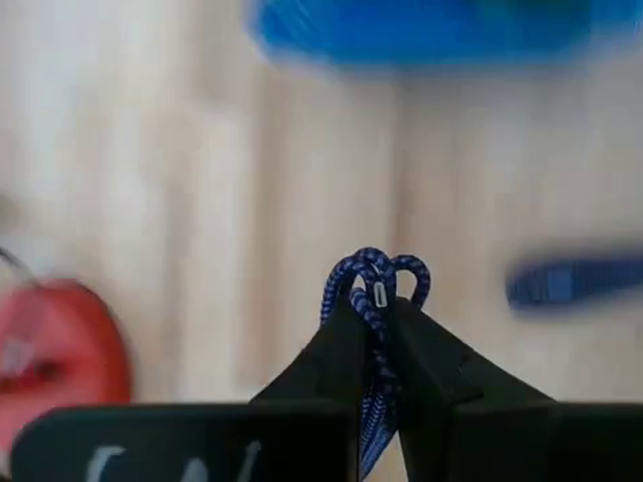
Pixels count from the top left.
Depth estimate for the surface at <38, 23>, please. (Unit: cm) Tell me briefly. Along the camera's viewing axis, the surface at <38, 23> is 32.8 centimeters out.
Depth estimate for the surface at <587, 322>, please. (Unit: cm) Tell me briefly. Along the camera's viewing axis, the surface at <587, 322> is 19.9 centimeters out.
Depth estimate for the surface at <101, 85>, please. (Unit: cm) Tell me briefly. Along the camera's viewing axis, the surface at <101, 85> is 30.7 centimeters out.
